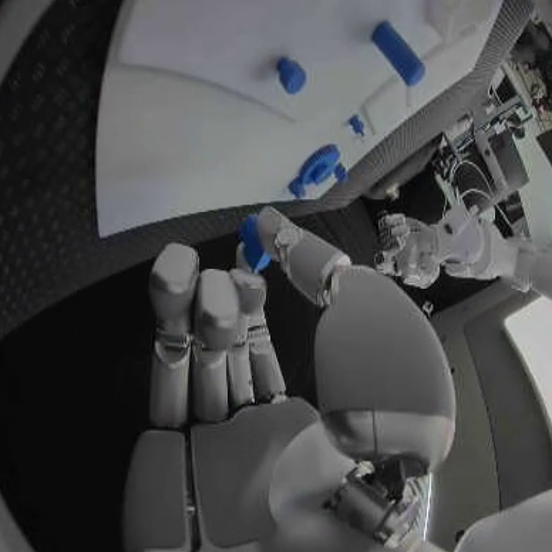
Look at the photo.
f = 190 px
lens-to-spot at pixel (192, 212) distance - 18 cm
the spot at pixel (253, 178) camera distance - 20 cm
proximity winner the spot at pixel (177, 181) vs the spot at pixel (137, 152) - the spot at pixel (137, 152)
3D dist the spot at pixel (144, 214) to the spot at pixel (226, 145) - 8 cm
